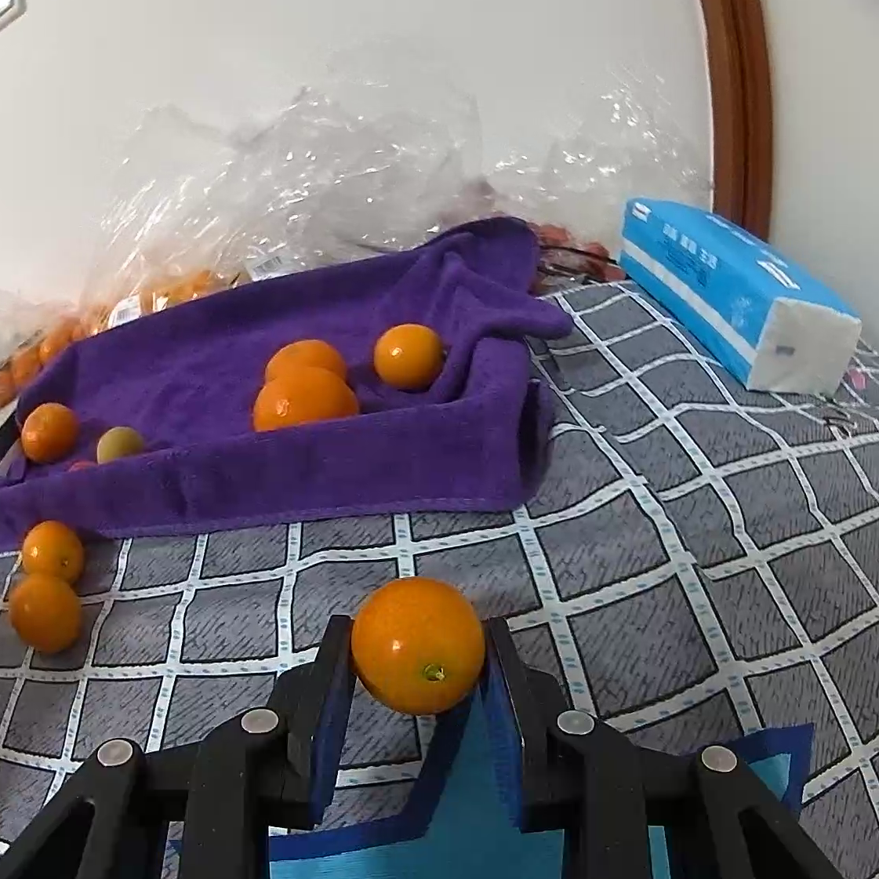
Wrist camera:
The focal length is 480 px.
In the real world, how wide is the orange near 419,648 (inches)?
Around 1.1 inches.
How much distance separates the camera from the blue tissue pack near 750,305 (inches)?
Around 6.8 inches.
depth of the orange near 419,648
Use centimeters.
Around 9.8 centimeters.
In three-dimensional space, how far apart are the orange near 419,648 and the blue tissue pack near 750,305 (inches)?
Around 8.4 inches.
